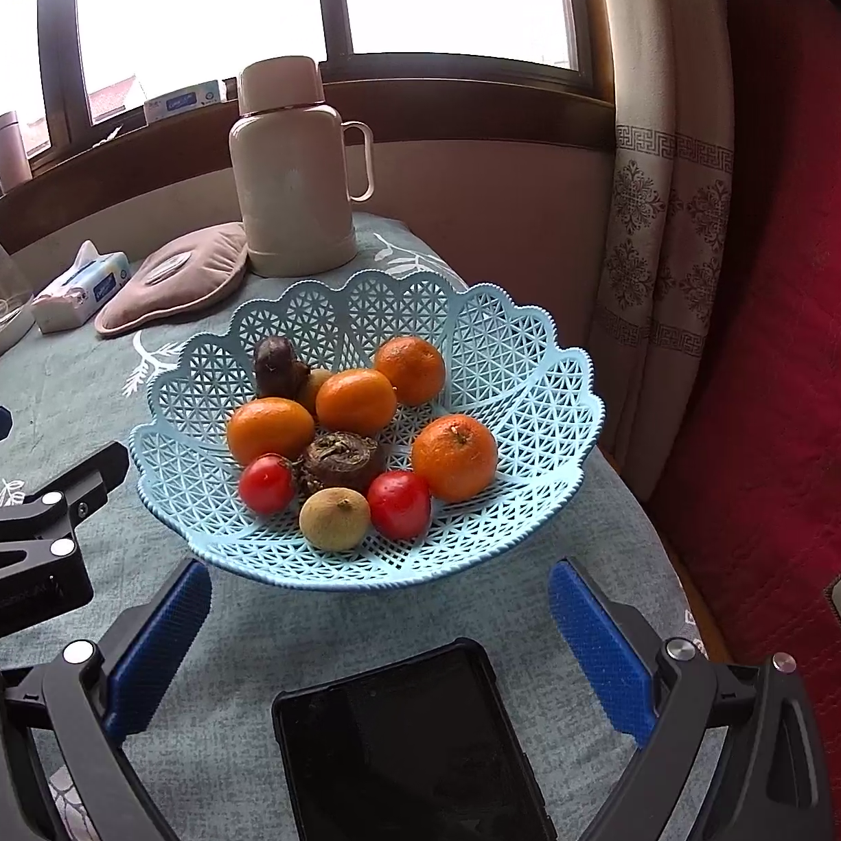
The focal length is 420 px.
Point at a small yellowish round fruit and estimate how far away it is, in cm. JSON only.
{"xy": [336, 513], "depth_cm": 16.2}
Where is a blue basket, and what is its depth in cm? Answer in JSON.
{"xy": [511, 377], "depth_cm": 22.3}
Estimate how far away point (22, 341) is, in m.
0.407
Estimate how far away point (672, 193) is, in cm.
52.8
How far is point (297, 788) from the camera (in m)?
0.102
